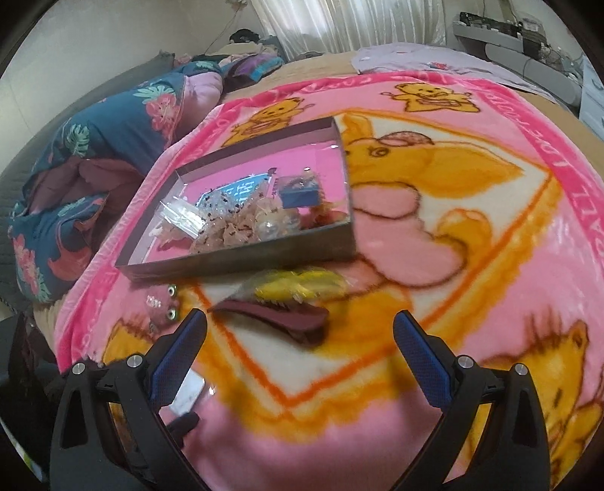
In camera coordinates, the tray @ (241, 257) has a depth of 190mm.
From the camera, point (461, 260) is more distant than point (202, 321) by 50mm.
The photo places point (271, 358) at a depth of 152mm.
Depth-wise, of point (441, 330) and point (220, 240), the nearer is point (441, 330).
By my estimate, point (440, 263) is 161mm from the camera.
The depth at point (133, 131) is 409mm.
